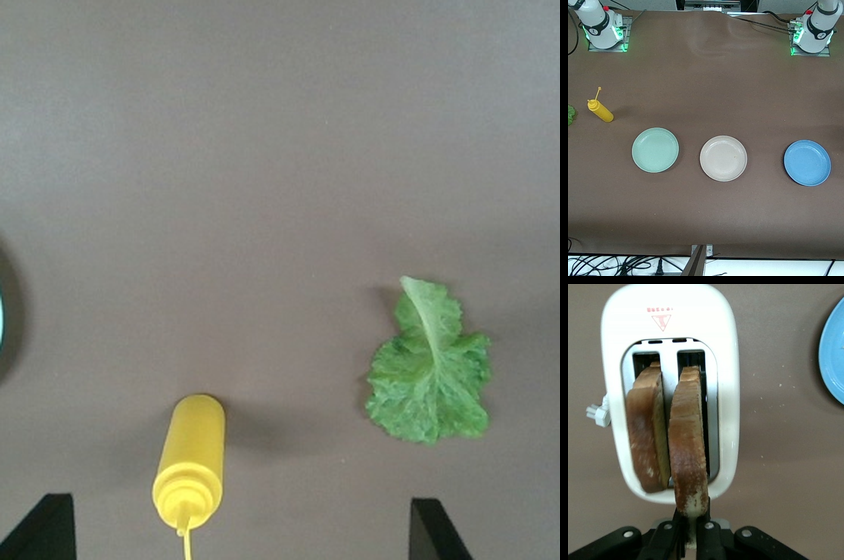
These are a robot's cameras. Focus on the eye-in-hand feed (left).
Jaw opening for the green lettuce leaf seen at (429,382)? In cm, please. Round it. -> Probably around 11 cm.
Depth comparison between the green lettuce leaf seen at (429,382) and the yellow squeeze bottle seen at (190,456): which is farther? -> The green lettuce leaf, it's more distant.
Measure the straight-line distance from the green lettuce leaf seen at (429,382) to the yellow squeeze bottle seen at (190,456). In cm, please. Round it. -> 22 cm or so.
